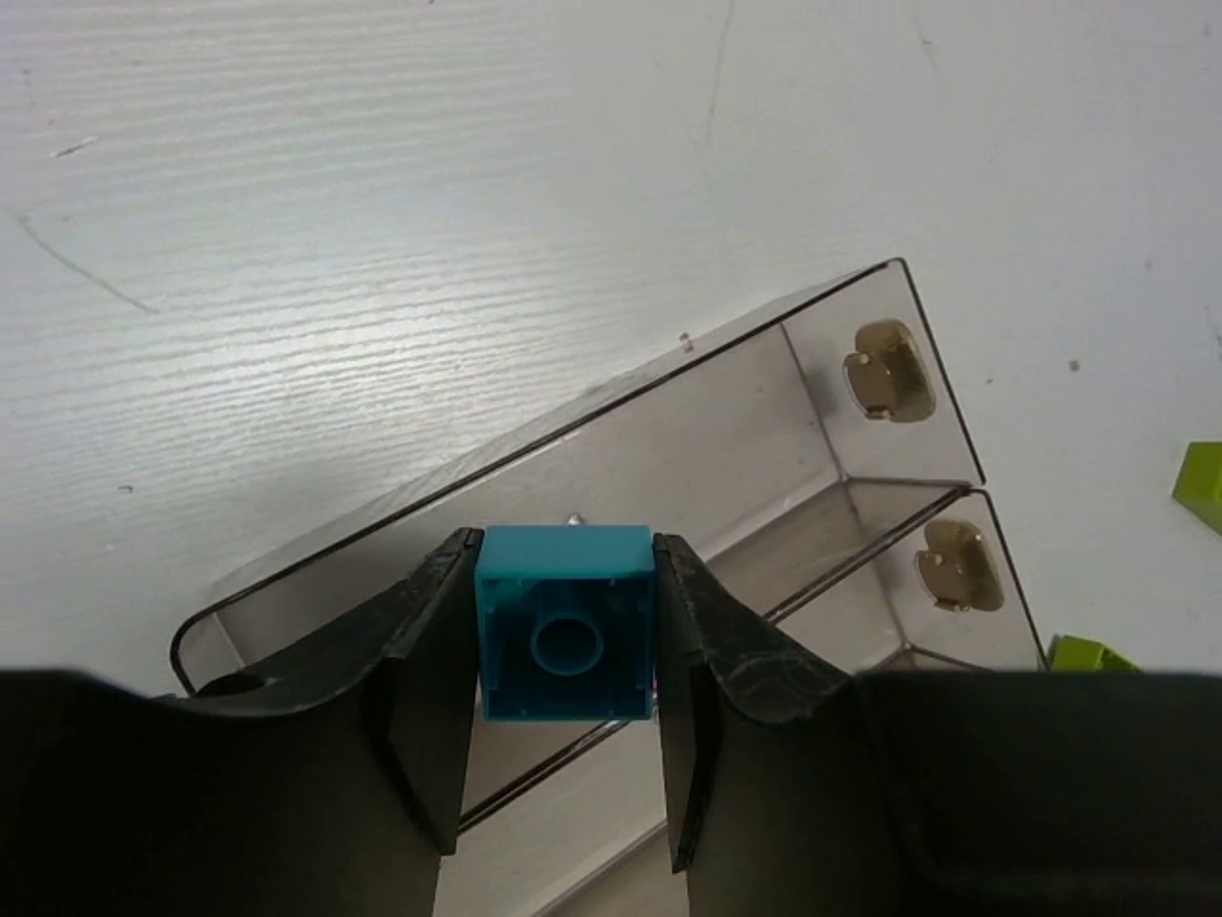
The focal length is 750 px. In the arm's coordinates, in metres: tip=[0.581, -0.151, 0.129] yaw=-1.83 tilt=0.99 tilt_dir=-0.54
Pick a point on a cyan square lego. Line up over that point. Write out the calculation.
Cyan square lego: pixel (562, 591)
Spot straight below the gripper: (569, 550)
Offset right in the image ≈ -0.005 m
Offset up in the image ≈ -0.007 m
Image right, in the arm's axes = (cos(yaw), sin(yaw)) = (cos(-1.83), sin(-1.83)) = (-0.256, -0.967)
Image up, in the arm's axes = (-sin(yaw), cos(yaw)) = (0.967, -0.256)
Move = offset right × image right + offset up × image up = -0.005 × (-0.256, -0.967) + (-0.007) × (0.967, -0.256) = (-0.005, 0.007) m
New position = tip + move = (0.581, -0.151) + (-0.005, 0.007) = (0.576, -0.144) m
Distance to move = √((-0.005)² + 0.007²) = 0.009 m
Lined up to begin with (within 0.02 m)? 0.009 < 0.02, so yes
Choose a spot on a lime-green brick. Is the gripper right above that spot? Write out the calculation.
Lime-green brick: pixel (1198, 486)
Spot straight below the gripper: (569, 550)
Offset right in the image ≈ 0.369 m
Offset up in the image ≈ 0.017 m
Image right, in the arm's axes = (cos(yaw), sin(yaw)) = (cos(-1.83), sin(-1.83)) = (-0.256, -0.967)
Image up, in the arm's axes = (-sin(yaw), cos(yaw)) = (0.967, -0.256)
Move = offset right × image right + offset up × image up = 0.369 × (-0.256, -0.967) + 0.017 × (0.967, -0.256) = (-0.078, -0.361) m
New position = tip + move = (0.581, -0.151) + (-0.078, -0.361) = (0.503, -0.512) m
Distance to move = √((-0.078)² + (-0.361)²) = 0.369 m
Lined up (within 0.02 m)? 0.369 ≥ 0.02, so no
